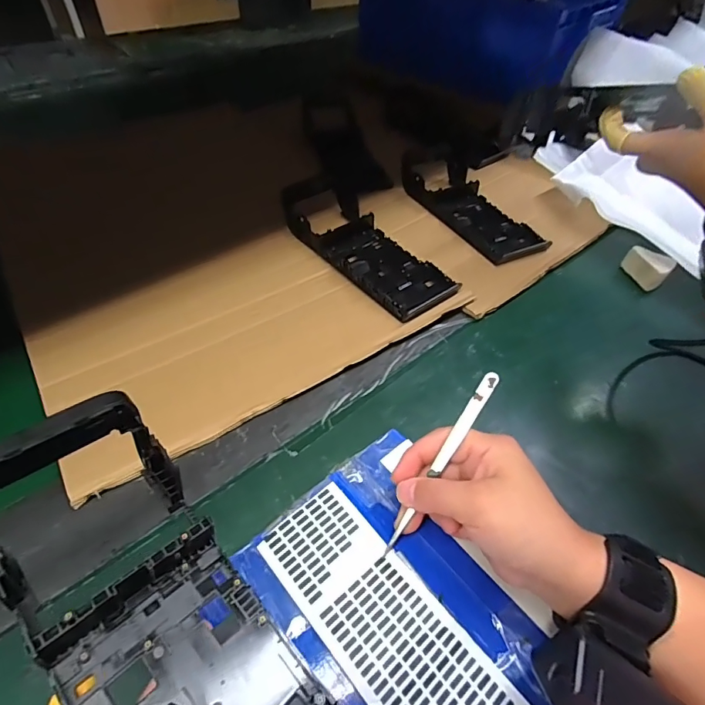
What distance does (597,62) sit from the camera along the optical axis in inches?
26.50

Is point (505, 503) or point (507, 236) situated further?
point (507, 236)

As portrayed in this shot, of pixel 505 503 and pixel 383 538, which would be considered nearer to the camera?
pixel 505 503

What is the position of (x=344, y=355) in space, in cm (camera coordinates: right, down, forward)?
(-0.7, 0.2, 39.2)

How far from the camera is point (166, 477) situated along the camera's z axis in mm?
223

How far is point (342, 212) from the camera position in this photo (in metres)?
0.540

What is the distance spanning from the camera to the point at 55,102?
2.578 ft

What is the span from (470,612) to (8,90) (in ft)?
3.530

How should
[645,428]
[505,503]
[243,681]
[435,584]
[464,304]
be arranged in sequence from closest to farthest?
[243,681] < [505,503] < [435,584] < [645,428] < [464,304]

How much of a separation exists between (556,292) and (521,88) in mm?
417

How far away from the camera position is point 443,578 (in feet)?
0.917

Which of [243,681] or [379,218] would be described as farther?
[379,218]

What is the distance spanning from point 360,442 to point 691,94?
1.130ft

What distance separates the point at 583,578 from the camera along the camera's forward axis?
226mm

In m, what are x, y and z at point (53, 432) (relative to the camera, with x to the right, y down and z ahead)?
(-0.129, 0.034, 0.193)

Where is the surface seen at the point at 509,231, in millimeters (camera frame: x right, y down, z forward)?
(188, -145, 534)

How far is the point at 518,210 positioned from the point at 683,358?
0.277 metres

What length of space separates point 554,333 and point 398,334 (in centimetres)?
16.9

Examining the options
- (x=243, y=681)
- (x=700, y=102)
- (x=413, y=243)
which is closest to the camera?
(x=243, y=681)

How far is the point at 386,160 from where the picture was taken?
2.179ft

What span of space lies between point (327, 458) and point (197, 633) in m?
0.161

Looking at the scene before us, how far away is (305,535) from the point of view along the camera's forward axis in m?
0.289

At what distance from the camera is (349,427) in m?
0.358
